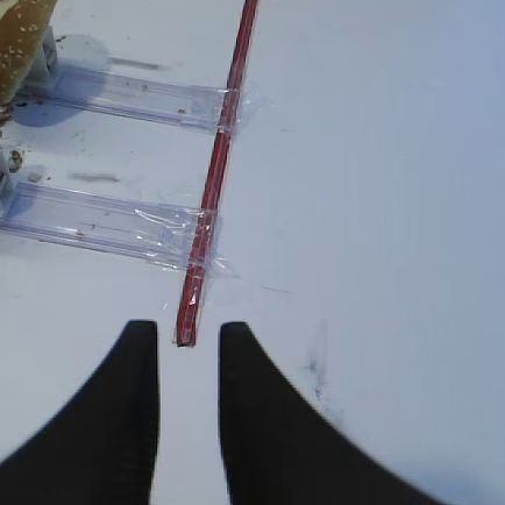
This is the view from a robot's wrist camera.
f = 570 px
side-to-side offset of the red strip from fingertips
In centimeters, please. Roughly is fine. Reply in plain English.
Probably 3 cm to the right.

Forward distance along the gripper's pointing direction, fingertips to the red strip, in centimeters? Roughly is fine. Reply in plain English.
Something like 29 cm.

